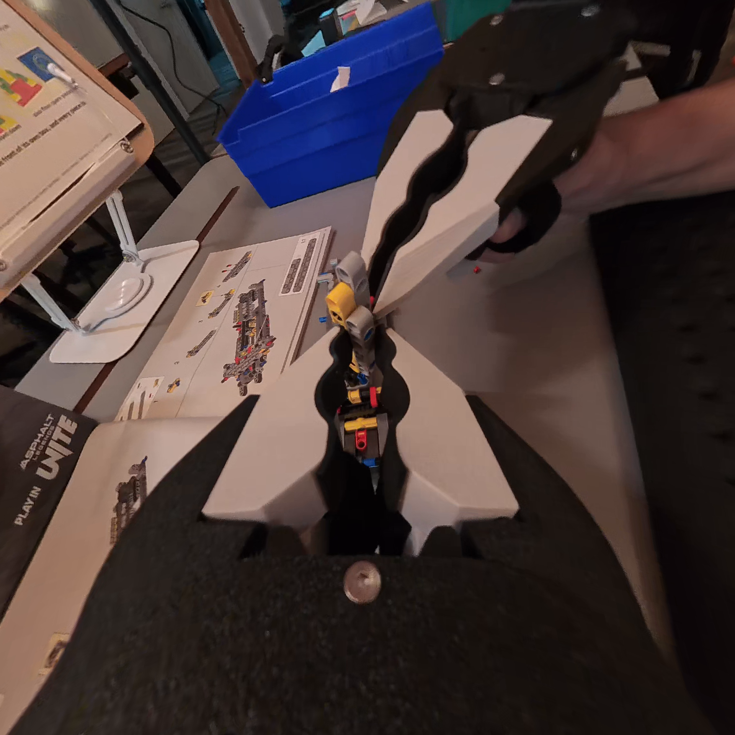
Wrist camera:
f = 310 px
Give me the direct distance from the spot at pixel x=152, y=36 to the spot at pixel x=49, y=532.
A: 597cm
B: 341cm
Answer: A: 597cm
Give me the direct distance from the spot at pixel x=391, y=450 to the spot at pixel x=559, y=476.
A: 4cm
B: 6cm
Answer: A: 4cm
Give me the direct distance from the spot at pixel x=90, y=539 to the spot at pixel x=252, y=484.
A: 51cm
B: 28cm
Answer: B: 28cm
